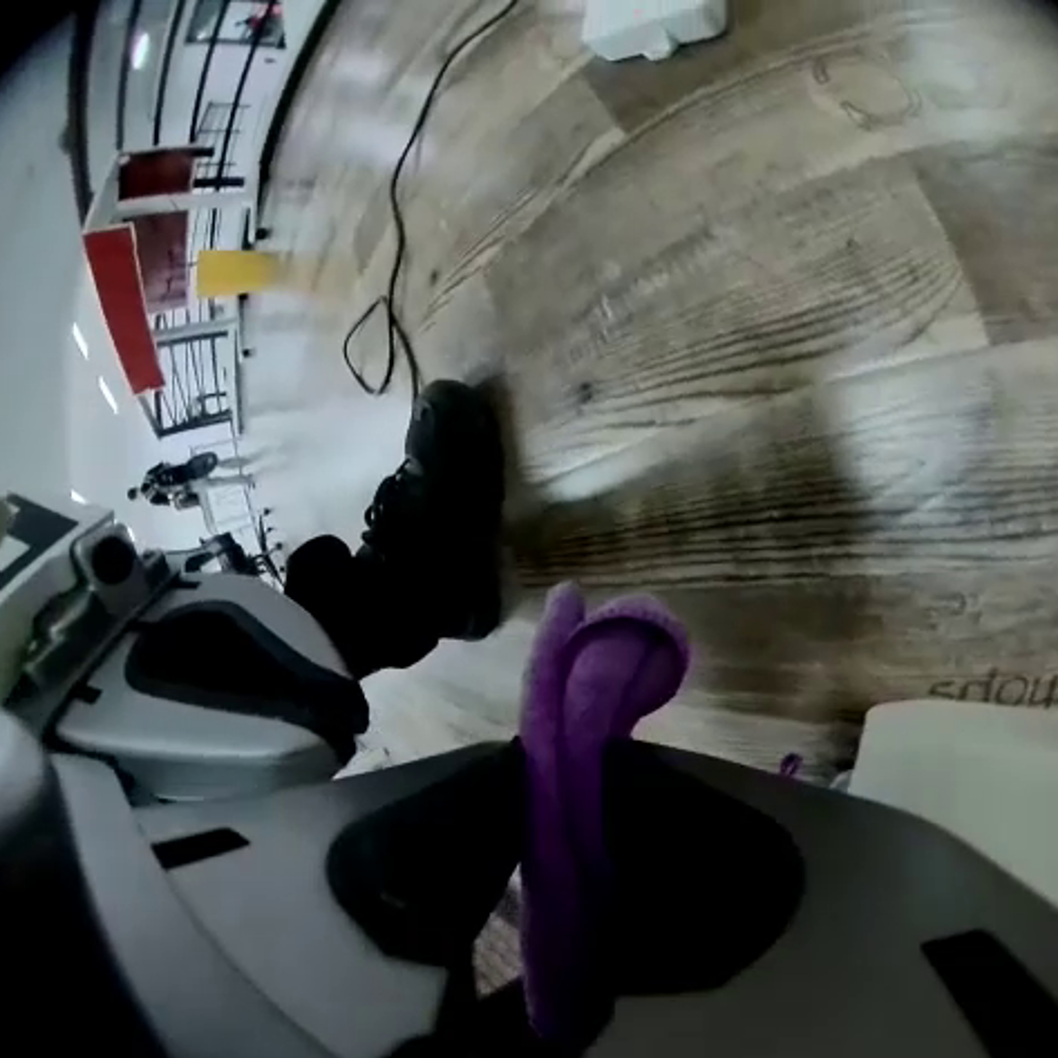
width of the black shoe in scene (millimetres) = 118
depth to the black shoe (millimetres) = 281
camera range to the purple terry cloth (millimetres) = 101
